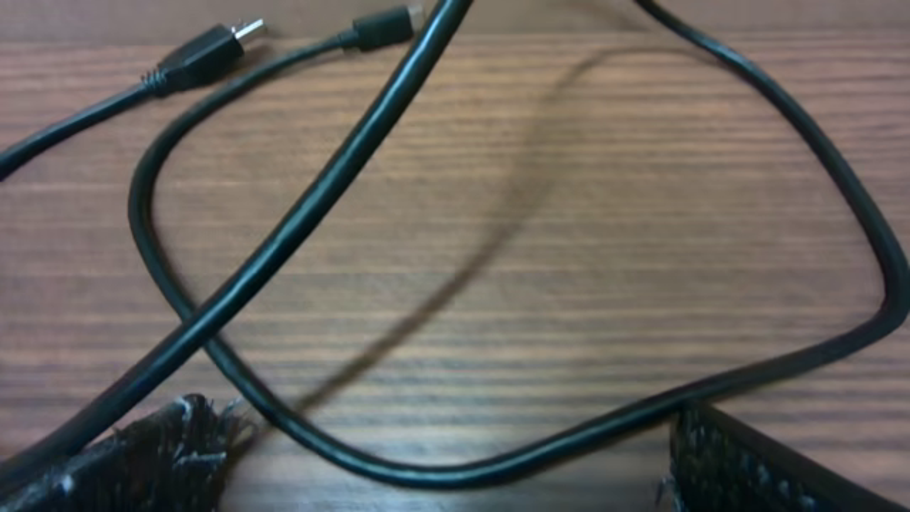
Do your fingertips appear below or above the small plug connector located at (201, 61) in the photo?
Below.
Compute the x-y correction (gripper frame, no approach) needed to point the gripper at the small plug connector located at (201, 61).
Left: 0.090 m, up: 0.066 m.
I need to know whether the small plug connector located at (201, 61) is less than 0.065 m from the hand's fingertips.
No.
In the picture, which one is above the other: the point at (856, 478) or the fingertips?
The fingertips.
